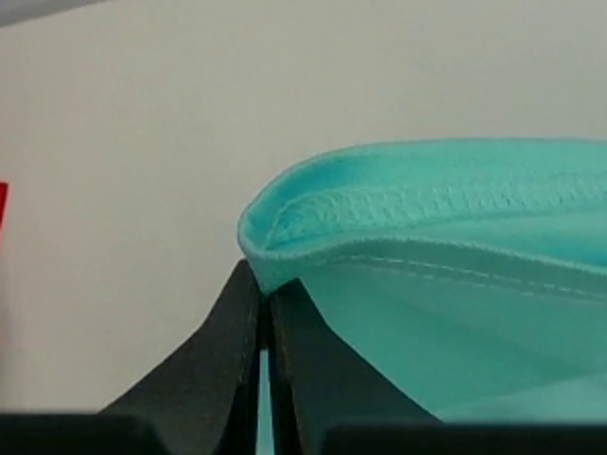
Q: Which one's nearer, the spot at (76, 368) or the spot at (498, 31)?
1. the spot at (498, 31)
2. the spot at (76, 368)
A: 2
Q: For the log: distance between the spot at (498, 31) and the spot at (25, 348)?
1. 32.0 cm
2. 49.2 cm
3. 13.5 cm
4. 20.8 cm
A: 1
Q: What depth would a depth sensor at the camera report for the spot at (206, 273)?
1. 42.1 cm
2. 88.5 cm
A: 1
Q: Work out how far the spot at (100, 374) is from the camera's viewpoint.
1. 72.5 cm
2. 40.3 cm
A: 2
